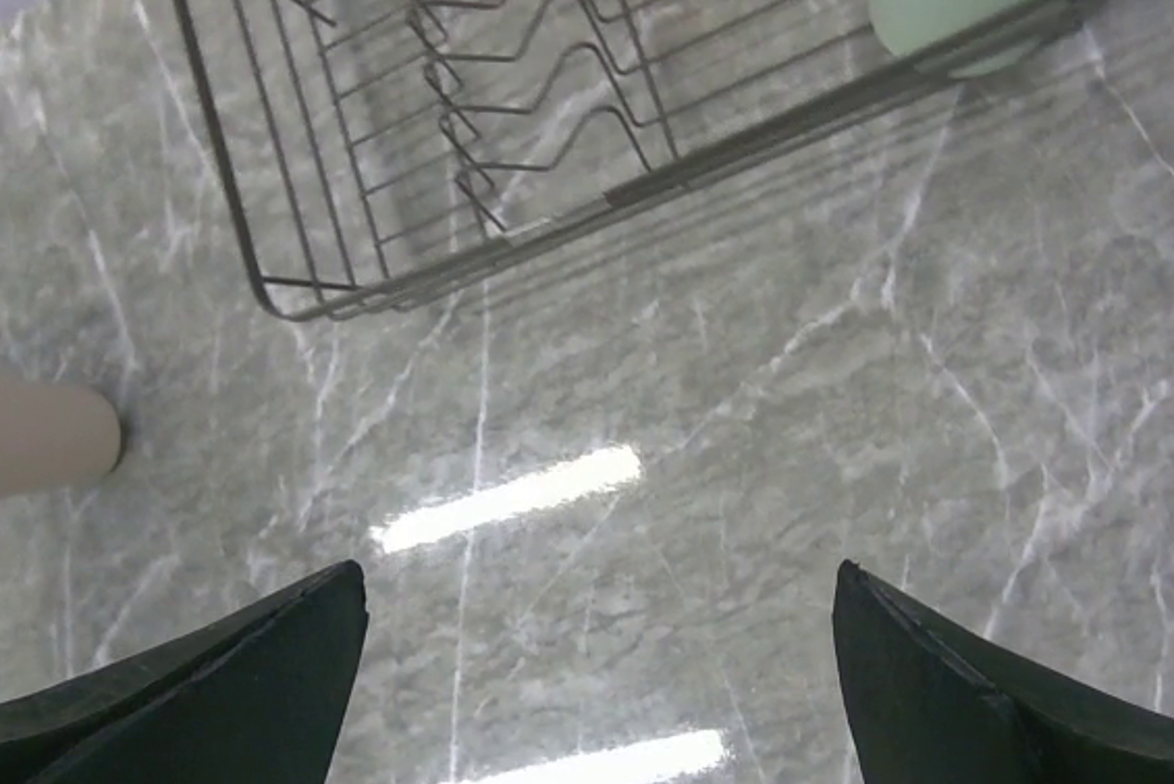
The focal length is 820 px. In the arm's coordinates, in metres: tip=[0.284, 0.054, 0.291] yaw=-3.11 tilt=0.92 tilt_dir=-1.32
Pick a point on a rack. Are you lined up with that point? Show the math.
Rack: at (414, 140)
Going straight down, the gripper lands at: (769, 530)
Error right in the picture ≈ -0.202 m
Error up in the picture ≈ 0.225 m
Picture right, in the arm's axes = (cos(yaw), sin(yaw)) = (cos(-3.11), sin(-3.11)) = (-1.000, -0.032)
Picture up, in the arm's axes = (-sin(yaw), cos(yaw)) = (0.032, -1.000)
Move = error right × picture right + error up × picture up = -0.202 × (-1.000, -0.032) + 0.225 × (0.032, -1.000) = (0.209, -0.219) m
Goal = tip + move = (0.284, 0.054) + (0.209, -0.219) = (0.493, -0.165) m
Length of the move = √(0.209² + (-0.219)²) = 0.303 m
Lined up (within 0.02 m)? 0.303 ≥ 0.02, so no
